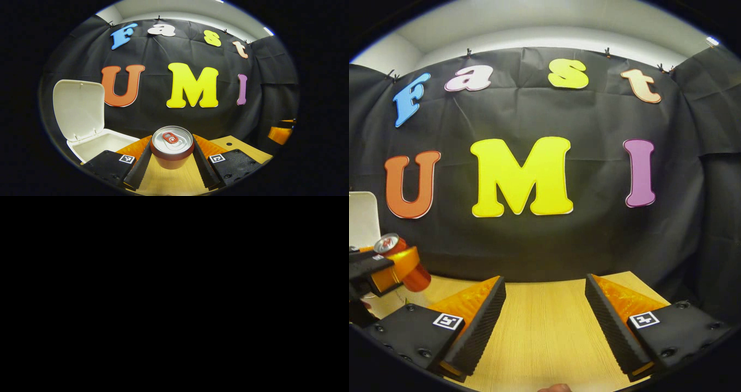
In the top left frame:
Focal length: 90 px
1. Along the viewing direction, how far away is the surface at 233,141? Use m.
Approx. 0.545 metres.
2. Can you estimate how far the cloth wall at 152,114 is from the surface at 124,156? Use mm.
Approx. 435 millimetres.
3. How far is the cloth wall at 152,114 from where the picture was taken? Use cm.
Approx. 48.9 centimetres.
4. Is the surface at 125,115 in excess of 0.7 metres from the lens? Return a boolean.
False
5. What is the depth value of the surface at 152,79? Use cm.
Approx. 49.2 centimetres.
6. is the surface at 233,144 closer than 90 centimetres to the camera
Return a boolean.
True
